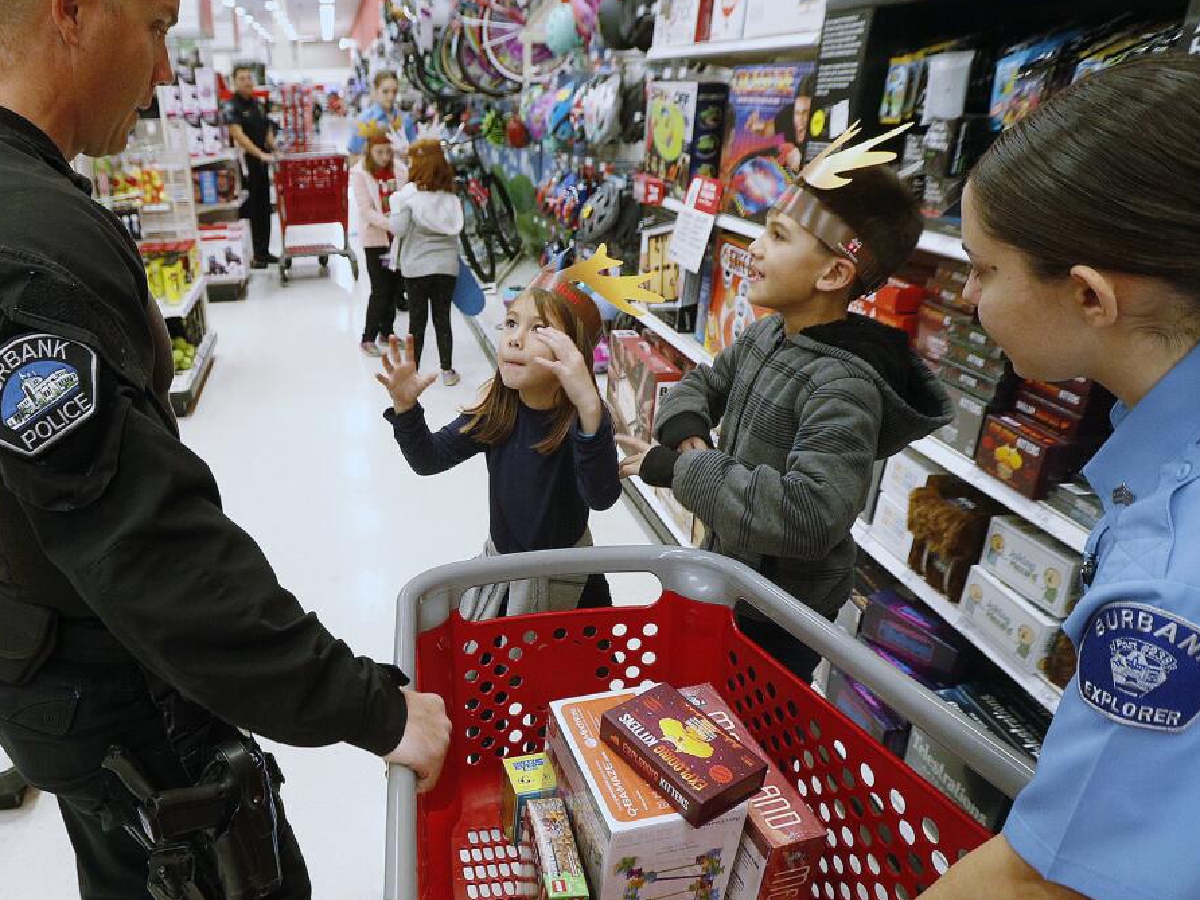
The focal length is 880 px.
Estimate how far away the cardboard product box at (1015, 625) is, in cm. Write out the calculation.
Endpoints: (963, 589), (1050, 651)
True size ≈ 22.8 cm
Apparent size = √((1050 - 963)² + (651 - 589)²) = 107 px
Distance = focal length × true size / apparent size = 880 × 22.8 / 107 = 187.5 cm
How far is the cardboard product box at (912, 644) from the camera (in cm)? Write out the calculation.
Endpoints: (865, 605), (962, 671)
True size ≈ 30.1 cm
Apparent size = √((962 - 865)² + (671 - 605)²) = 117 px
Distance = focal length × true size / apparent size = 880 × 30.1 / 117 = 226.4 cm
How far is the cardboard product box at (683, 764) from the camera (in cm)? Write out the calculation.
Endpoints: (628, 699), (740, 804)
True size ≈ 17.1 cm
Apparent size = √((740 - 628)² + (804 - 699)²) = 154 px
Distance = focal length × true size / apparent size = 880 × 17.1 / 154 = 97.7 cm
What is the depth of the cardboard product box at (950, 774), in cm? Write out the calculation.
Endpoints: (907, 741), (1003, 818)
True size ≈ 28.9 cm
Apparent size = √((1003 - 907)² + (818 - 741)²) = 123 px
Distance = focal length × true size / apparent size = 880 × 28.9 / 123 = 206.8 cm
